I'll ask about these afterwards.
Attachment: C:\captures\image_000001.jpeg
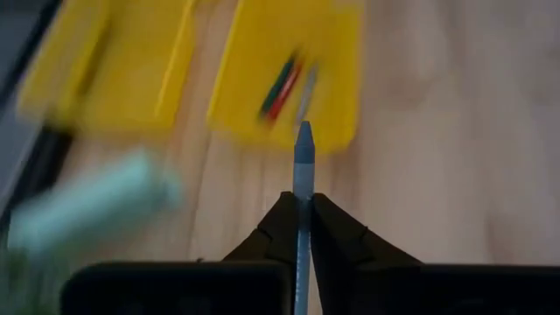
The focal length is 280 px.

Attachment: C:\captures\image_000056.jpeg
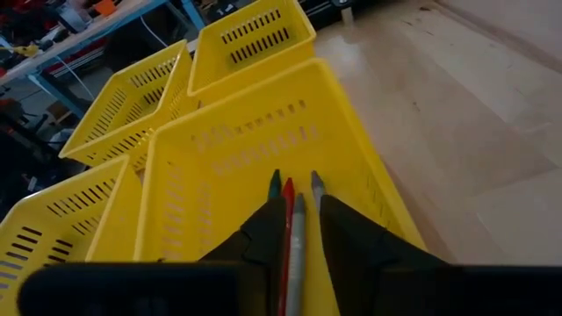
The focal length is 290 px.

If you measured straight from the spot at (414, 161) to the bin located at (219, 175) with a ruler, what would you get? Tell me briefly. I get 13.3 centimetres.
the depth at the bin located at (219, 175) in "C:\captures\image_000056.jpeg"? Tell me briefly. It's about 20.8 centimetres away.
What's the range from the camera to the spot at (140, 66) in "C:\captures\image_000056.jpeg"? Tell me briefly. Close to 34.6 centimetres.
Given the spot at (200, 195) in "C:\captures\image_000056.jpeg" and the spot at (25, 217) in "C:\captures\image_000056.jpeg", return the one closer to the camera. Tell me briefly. Should be the spot at (200, 195) in "C:\captures\image_000056.jpeg".
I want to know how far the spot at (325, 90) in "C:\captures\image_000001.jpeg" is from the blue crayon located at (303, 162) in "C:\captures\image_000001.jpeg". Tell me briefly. 21.2 centimetres
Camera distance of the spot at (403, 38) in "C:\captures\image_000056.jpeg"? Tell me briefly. Around 26.4 centimetres.
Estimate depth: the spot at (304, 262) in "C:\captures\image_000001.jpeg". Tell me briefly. The spot at (304, 262) in "C:\captures\image_000001.jpeg" sits about 9.6 centimetres away.
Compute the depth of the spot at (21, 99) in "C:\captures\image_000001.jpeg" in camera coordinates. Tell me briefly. 21.6 centimetres, roughly.
